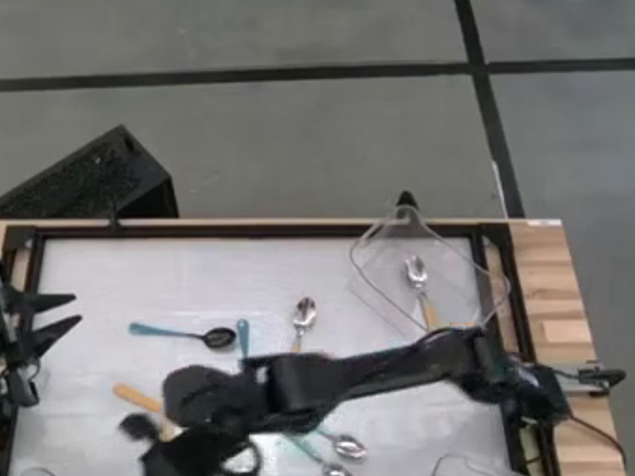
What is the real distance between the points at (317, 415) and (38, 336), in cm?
32.5
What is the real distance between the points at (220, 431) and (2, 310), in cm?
28.7
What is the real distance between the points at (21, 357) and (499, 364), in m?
0.547
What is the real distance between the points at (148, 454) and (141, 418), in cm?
4.1
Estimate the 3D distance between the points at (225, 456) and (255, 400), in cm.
8.5
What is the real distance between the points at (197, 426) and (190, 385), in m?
0.081
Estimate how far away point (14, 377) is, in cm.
64.6
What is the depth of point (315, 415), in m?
0.617
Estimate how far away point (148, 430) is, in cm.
66.7
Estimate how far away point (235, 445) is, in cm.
65.1
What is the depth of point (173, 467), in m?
0.594
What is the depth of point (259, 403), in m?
0.614
